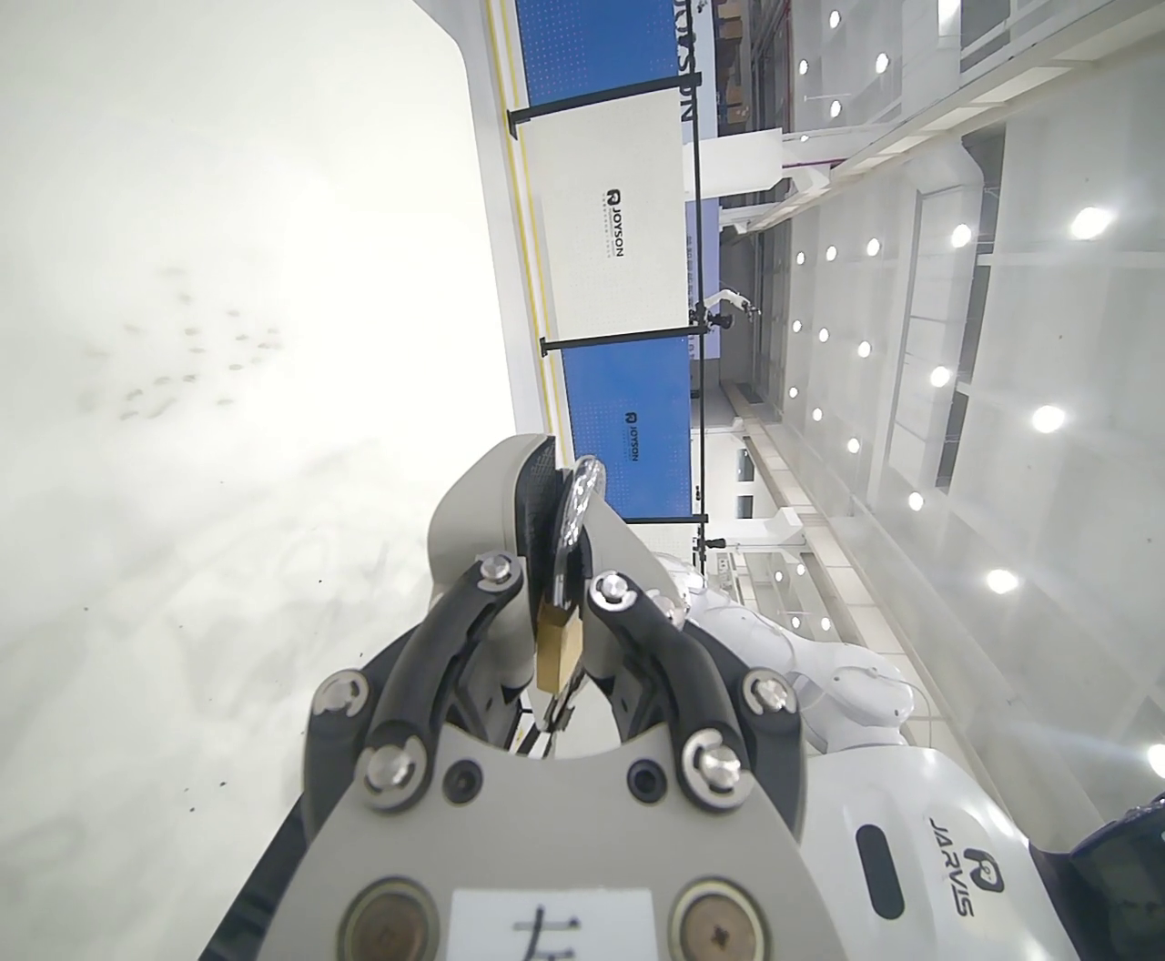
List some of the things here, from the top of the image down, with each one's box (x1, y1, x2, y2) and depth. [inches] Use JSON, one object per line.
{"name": "blue partition panel", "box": [517, 0, 683, 106], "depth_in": 97.1}
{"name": "white partition panel", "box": [522, 89, 688, 339], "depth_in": 105.3}
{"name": "blue partition panel", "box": [562, 338, 693, 517], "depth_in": 128.9}
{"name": "ceiling light", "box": [986, 569, 1019, 594], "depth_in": 156.2}

